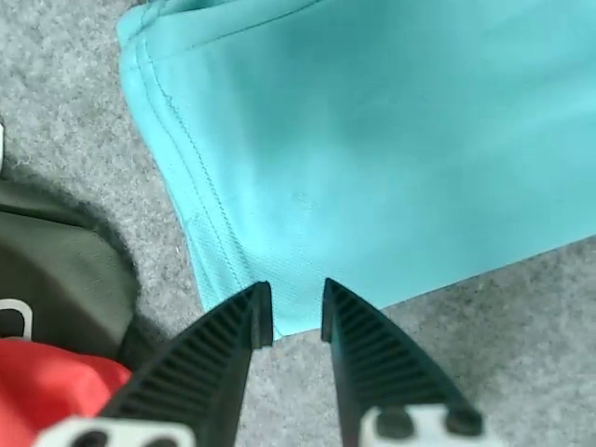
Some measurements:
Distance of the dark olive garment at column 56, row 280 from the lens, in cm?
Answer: 18.4 cm.
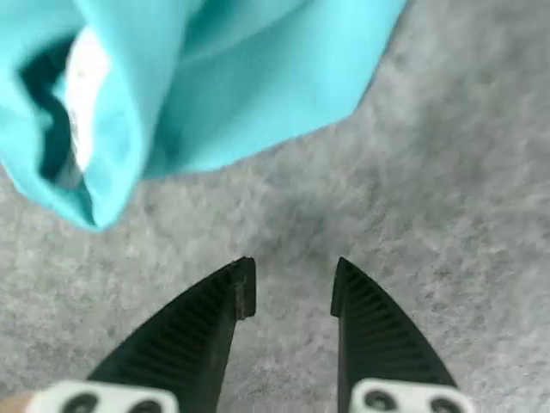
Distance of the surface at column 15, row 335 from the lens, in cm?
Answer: 13.3 cm.
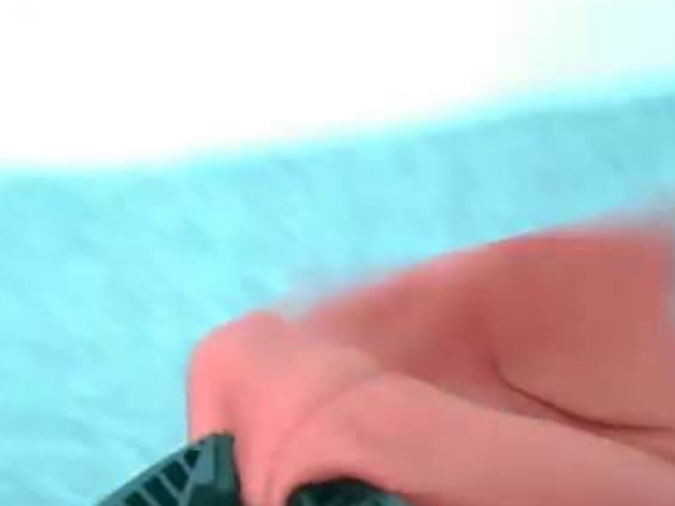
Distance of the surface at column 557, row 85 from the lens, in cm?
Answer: 41.8 cm.
